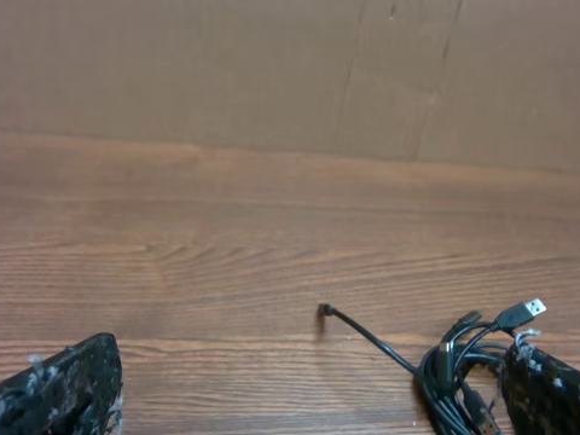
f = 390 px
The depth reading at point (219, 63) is 58 centimeters.
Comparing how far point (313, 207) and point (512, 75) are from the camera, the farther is point (512, 75).
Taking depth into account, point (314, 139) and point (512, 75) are 34 centimeters apart.
